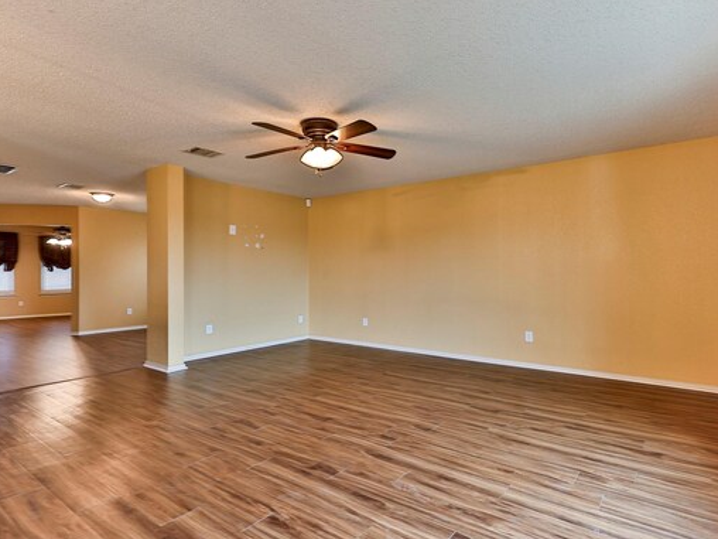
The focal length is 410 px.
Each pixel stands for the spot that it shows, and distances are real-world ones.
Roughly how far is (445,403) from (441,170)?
112 inches

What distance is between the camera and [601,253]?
168 inches

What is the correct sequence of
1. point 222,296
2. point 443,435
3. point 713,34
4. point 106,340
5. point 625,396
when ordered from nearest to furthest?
point 713,34, point 443,435, point 625,396, point 222,296, point 106,340

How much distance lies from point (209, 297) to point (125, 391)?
1791mm

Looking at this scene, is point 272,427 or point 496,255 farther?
point 496,255

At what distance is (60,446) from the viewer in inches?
112

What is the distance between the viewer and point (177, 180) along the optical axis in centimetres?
494

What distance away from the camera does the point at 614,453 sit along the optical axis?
2510 mm

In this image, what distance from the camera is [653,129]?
347 cm

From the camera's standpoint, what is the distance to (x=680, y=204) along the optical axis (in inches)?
150

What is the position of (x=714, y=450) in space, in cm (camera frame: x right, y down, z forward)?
(230, 117, 248)

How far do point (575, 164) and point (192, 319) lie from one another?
5109 mm

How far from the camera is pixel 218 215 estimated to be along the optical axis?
5.82 meters

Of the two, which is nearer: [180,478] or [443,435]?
[180,478]

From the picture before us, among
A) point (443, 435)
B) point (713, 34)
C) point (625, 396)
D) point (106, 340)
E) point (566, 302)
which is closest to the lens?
point (713, 34)

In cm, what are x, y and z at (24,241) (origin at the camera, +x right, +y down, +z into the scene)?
(-860, -72, 1097)

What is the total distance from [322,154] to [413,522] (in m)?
2.60

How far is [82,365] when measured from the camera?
534 centimetres

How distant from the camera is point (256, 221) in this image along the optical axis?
6.29 m

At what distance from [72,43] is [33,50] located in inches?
10.9

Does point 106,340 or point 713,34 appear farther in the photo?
point 106,340

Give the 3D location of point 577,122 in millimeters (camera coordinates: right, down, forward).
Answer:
(1850, -1241, 3349)

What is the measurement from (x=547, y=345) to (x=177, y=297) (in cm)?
441
